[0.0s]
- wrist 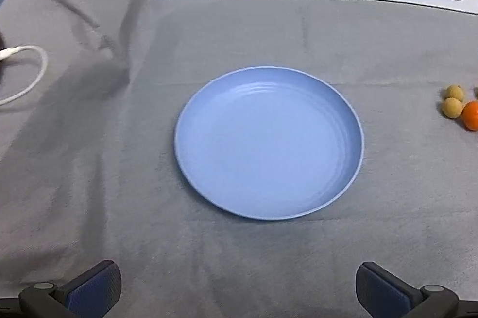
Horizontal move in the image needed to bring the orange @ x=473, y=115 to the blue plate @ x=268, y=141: left.
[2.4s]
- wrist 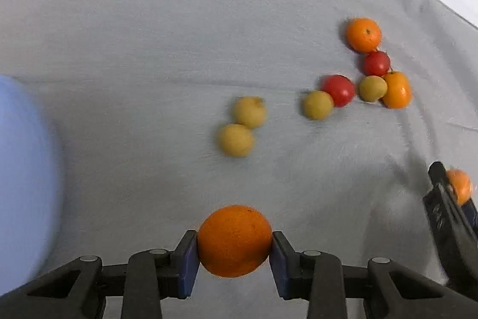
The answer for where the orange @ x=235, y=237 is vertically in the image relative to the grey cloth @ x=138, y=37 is down.
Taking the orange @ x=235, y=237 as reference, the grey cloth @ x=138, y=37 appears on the left side in the photo.
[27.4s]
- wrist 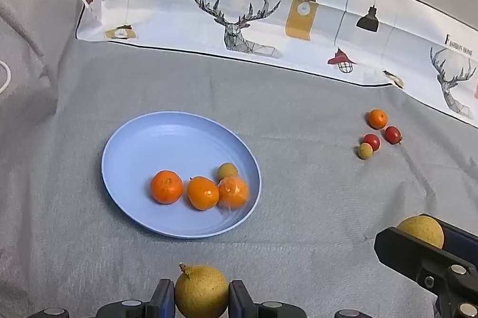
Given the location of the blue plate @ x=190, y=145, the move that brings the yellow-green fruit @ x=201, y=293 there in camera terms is 1.7 centimetres to the left, 11.1 centimetres up and 33.4 centimetres forward.
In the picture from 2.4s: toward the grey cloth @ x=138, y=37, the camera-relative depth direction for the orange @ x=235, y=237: farther
